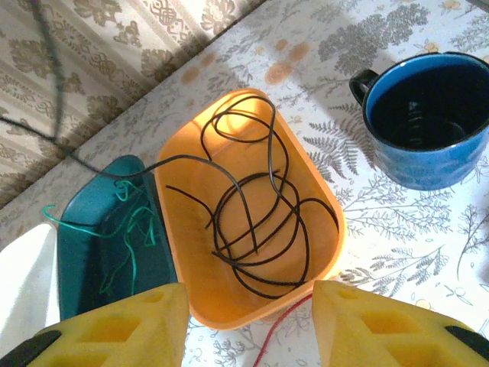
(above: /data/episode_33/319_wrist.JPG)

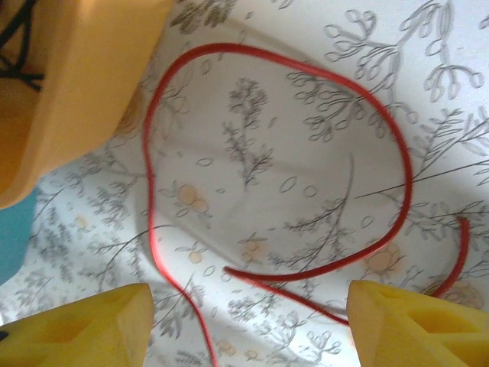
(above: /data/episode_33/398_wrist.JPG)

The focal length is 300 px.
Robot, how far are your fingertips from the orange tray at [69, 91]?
Roughly 8.7cm.
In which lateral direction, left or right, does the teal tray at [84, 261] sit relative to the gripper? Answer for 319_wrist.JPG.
Left.
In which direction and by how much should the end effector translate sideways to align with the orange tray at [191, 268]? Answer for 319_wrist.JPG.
Left by 5.5cm.
